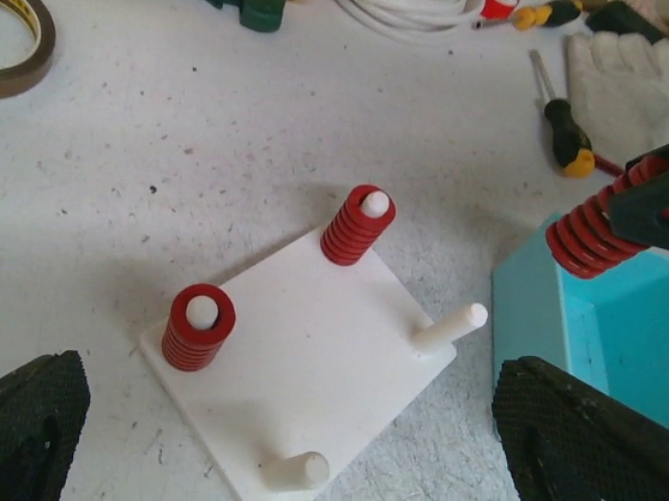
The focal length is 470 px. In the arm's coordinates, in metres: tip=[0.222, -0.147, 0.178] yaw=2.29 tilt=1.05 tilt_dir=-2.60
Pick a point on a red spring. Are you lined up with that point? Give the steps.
Red spring: pixel (191, 348)
Spot straight below the gripper: (198, 465)
Gap right in the picture: about -0.016 m
Gap up in the picture: about 0.041 m
Picture right, in the arm's axes = (cos(yaw), sin(yaw)) = (cos(2.29), sin(2.29)) = (-0.659, 0.752)
Picture up, in the arm's axes = (-sin(yaw), cos(yaw)) = (-0.752, -0.659)
Move = gap right * picture right + gap up * picture up = -0.016 * (-0.659, 0.752) + 0.041 * (-0.752, -0.659) = (-0.020, -0.039) m
Goal = tip + move = (0.222, -0.147) + (-0.020, -0.039) = (0.202, -0.186) m
Length of the move = sqrt((-0.020)^2 + (-0.039)^2) = 0.044 m
Lined up (within 0.02 m)? 0.044 >= 0.02, so no
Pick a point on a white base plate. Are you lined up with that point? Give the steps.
White base plate: pixel (315, 369)
Spot straight below the gripper: (198, 465)
Gap right in the picture: about 0.060 m
Gap up in the picture: about 0.050 m
Picture right, in the arm's axes = (cos(yaw), sin(yaw)) = (cos(2.29), sin(2.29)) = (-0.659, 0.752)
Picture up, in the arm's axes = (-sin(yaw), cos(yaw)) = (-0.752, -0.659)
Move = gap right * picture right + gap up * picture up = 0.060 * (-0.659, 0.752) + 0.050 * (-0.752, -0.659) = (-0.077, 0.012) m
Goal = tip + move = (0.222, -0.147) + (-0.077, 0.012) = (0.145, -0.135) m
Length of the move = sqrt((-0.077)^2 + 0.012^2) = 0.078 m
Lined up (within 0.02 m)? 0.078 >= 0.02, so no
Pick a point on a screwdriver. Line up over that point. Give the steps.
Screwdriver: pixel (571, 146)
Spot straight below the gripper: (198, 465)
Gap right in the picture: about 0.318 m
Gap up in the picture: about 0.273 m
Picture right, in the arm's axes = (cos(yaw), sin(yaw)) = (cos(2.29), sin(2.29)) = (-0.659, 0.752)
Picture up, in the arm's axes = (-sin(yaw), cos(yaw)) = (-0.752, -0.659)
Move = gap right * picture right + gap up * picture up = 0.318 * (-0.659, 0.752) + 0.273 * (-0.752, -0.659) = (-0.415, 0.059) m
Goal = tip + move = (0.222, -0.147) + (-0.415, 0.059) = (-0.193, -0.088) m
Length of the move = sqrt((-0.415)^2 + 0.059^2) = 0.419 m
Lined up before the move (within 0.02 m)? 0.419 >= 0.02, so no
